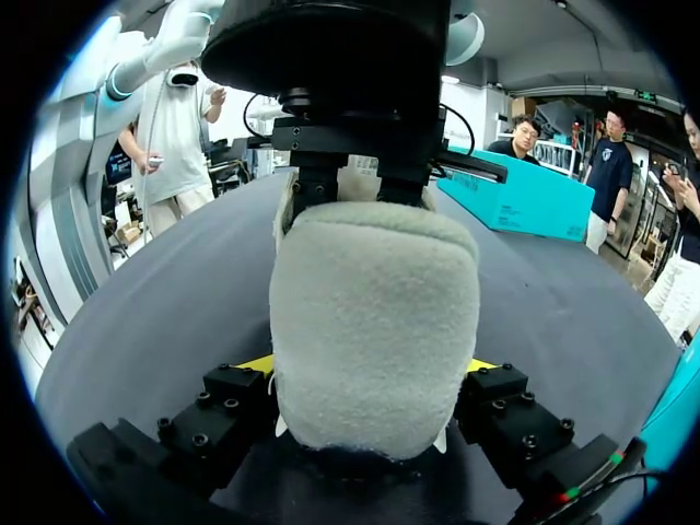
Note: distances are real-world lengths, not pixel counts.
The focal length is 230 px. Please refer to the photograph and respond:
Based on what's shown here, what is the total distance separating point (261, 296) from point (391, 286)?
0.176m

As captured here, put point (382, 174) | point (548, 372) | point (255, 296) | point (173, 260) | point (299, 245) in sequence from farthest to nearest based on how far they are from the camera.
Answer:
point (173, 260)
point (255, 296)
point (548, 372)
point (382, 174)
point (299, 245)

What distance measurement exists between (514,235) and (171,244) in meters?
0.614

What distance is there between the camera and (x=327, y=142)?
9.0 cm

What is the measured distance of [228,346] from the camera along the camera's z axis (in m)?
0.144

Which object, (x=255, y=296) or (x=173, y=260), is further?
(x=173, y=260)

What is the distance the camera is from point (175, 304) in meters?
0.172

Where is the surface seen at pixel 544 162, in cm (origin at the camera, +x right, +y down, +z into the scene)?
(273.3, -165.2, 248.1)

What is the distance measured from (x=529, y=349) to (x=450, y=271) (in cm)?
16.1

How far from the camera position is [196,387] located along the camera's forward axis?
10.8cm

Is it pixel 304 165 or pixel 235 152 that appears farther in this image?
pixel 235 152

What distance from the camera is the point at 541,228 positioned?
0.364 metres

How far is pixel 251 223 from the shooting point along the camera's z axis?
1.156ft

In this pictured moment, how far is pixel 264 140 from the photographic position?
0.343ft

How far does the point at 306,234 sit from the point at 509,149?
5.516ft

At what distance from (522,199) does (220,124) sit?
5216 millimetres

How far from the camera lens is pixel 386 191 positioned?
0.102 m

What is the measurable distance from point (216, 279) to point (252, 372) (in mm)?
189

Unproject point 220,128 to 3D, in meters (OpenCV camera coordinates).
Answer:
(-2.986, -2.864, 3.313)

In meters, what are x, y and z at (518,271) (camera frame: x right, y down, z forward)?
(0.197, 0.003, 0.252)

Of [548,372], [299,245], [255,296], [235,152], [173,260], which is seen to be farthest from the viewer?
[235,152]

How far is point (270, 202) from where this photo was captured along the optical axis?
1.514ft

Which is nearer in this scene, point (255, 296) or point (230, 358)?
point (230, 358)
